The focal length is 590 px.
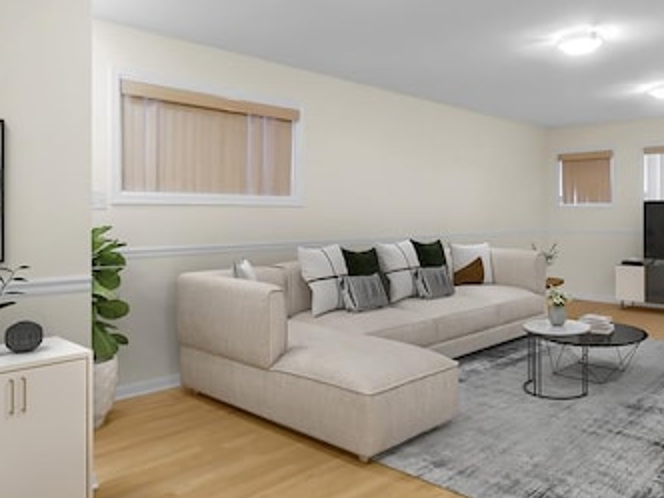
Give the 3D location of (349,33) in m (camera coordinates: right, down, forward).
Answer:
(0.13, -1.55, 4.14)

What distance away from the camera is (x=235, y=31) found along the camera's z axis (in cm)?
408

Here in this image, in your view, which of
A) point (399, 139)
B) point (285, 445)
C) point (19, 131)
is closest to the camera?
point (19, 131)

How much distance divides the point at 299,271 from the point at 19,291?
227cm

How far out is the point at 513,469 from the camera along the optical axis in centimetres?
295

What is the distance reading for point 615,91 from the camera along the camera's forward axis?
5.96 metres

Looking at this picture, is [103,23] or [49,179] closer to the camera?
[49,179]

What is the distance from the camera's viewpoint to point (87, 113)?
278 centimetres

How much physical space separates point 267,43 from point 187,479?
303 cm

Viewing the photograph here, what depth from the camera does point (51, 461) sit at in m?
2.28

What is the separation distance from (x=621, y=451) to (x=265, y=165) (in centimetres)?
323

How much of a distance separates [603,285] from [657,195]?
4.60ft

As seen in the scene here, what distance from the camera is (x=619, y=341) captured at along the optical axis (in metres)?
3.93

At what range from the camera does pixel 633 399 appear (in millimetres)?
3964

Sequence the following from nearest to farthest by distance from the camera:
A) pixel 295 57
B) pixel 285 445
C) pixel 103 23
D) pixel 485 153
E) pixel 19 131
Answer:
pixel 19 131 → pixel 285 445 → pixel 103 23 → pixel 295 57 → pixel 485 153

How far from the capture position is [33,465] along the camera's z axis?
2.24 metres

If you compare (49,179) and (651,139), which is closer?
(49,179)

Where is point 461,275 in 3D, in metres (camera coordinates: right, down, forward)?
(1.27, 0.24, 5.83)

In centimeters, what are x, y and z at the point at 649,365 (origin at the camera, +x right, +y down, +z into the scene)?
(256, 92, 481)

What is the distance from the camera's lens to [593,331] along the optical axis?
4.13m

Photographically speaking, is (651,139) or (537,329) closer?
(537,329)

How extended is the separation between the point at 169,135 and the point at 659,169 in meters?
6.45

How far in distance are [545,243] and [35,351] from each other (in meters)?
7.70
